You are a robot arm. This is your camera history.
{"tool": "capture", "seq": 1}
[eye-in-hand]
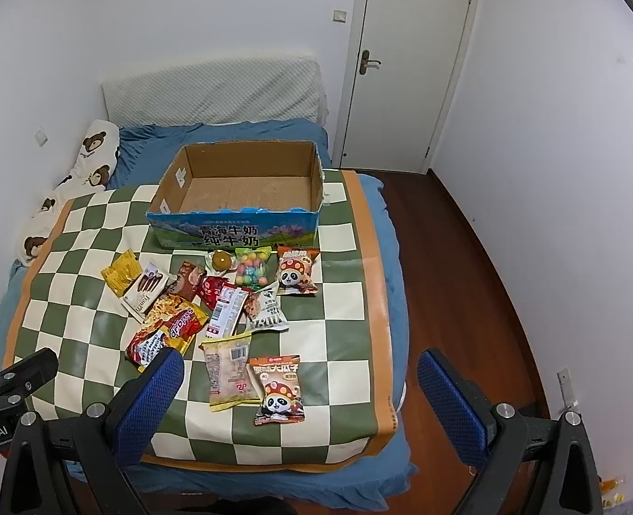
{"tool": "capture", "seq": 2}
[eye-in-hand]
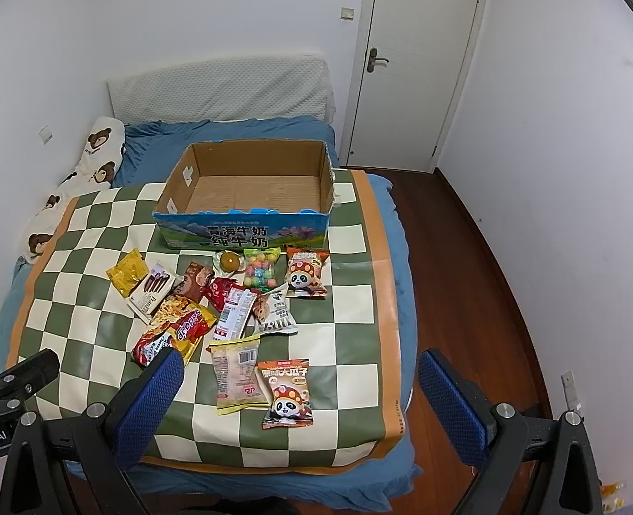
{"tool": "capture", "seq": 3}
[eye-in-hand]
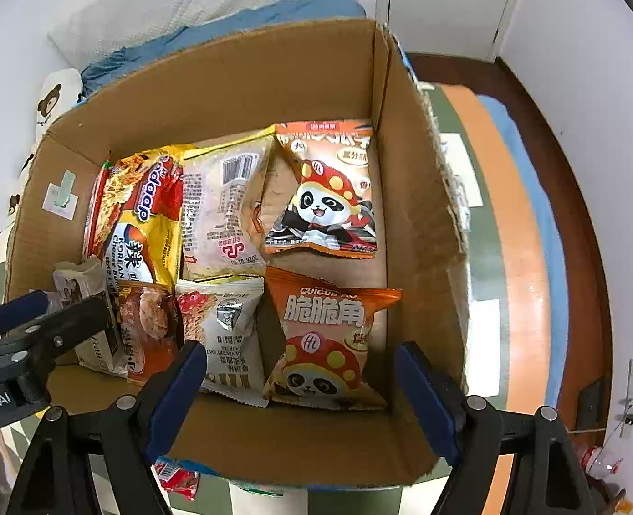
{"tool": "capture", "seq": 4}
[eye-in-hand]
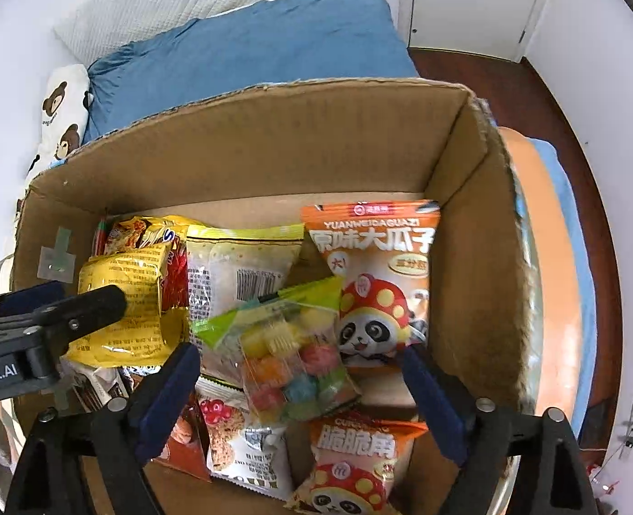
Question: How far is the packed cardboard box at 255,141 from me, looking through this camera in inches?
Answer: 5.3 in

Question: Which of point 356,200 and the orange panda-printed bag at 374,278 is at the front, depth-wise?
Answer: the orange panda-printed bag at 374,278

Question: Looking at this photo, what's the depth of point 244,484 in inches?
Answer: 6.0 in

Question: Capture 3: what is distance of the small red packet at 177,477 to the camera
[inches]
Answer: 6.8 in

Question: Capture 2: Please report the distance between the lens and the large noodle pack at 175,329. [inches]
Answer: 17.5 in

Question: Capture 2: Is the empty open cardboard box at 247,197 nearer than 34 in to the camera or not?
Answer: yes

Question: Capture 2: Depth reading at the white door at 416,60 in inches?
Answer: 59.8 in

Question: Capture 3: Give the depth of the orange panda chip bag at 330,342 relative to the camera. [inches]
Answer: 5.9 in

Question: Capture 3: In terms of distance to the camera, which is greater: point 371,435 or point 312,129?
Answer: point 312,129

